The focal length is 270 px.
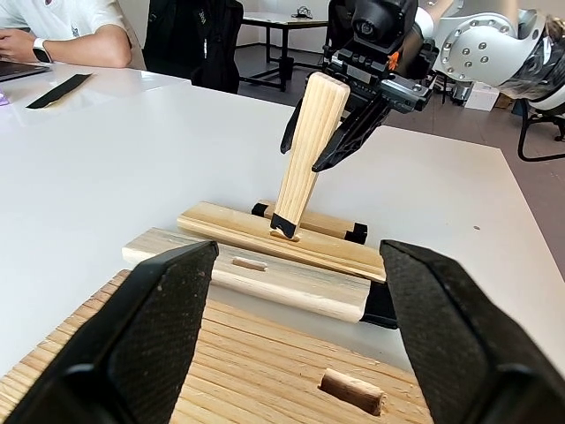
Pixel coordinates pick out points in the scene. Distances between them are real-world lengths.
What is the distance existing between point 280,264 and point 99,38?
35.88 inches

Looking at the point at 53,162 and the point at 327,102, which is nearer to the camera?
the point at 327,102

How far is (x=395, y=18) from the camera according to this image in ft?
0.542

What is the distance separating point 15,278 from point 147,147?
0.258 meters

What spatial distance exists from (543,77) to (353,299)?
0.876 ft

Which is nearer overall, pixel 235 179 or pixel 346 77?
pixel 346 77

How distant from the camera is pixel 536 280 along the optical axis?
10.51 inches

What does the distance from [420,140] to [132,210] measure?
1.656 ft

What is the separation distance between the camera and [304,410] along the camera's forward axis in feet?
0.480

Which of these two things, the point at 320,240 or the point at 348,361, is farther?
the point at 320,240

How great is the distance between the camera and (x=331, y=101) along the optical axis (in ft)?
0.579

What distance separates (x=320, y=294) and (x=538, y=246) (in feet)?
0.924

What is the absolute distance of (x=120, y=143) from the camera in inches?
16.52

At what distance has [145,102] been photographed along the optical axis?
568 millimetres

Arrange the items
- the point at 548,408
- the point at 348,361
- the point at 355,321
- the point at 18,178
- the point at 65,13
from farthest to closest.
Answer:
the point at 65,13
the point at 18,178
the point at 355,321
the point at 348,361
the point at 548,408

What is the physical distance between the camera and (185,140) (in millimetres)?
447

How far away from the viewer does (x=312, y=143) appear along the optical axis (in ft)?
0.647

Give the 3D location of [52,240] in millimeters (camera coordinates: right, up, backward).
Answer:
(-230, -11, -257)

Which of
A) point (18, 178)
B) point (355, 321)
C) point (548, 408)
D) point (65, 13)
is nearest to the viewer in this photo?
point (548, 408)

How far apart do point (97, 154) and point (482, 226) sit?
0.528 meters

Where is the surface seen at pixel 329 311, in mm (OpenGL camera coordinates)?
(29, -63, -205)

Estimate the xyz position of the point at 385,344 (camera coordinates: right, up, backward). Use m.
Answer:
(0.071, -0.088, -0.204)

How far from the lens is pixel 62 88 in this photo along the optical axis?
1.934ft
